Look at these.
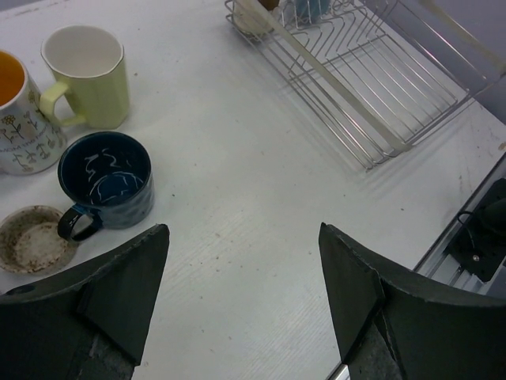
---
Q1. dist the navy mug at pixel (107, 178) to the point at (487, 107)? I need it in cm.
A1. Estimated: 75.1 centimeters.

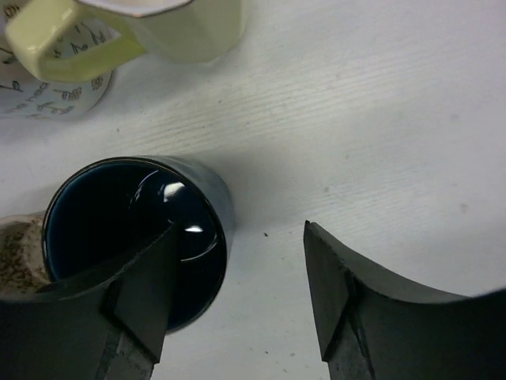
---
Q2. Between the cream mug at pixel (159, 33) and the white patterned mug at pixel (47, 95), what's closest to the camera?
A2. The cream mug is closer.

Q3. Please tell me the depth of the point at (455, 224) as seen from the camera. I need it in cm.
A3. 22.6 centimeters.

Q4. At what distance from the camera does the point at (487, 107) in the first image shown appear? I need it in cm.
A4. That's 65.4 centimeters.

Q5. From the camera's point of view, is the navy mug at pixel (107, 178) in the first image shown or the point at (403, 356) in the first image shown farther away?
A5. My answer is the navy mug at pixel (107, 178) in the first image shown.

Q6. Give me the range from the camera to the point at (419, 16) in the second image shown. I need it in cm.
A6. Maybe 20.4 centimeters.

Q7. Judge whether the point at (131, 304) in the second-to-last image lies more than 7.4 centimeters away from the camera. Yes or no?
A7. Yes

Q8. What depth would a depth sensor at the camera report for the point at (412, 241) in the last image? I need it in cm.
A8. The camera is 22.8 centimeters from the point at (412, 241) in the last image.

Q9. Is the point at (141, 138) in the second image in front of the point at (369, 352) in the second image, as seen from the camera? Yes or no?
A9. No

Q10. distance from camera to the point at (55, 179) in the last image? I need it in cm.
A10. Somewhere near 22.7 centimeters.

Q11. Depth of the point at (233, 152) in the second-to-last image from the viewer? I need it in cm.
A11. 45.3 centimeters or so.

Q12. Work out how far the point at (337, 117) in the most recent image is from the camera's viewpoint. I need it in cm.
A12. It's about 21.6 centimeters away.

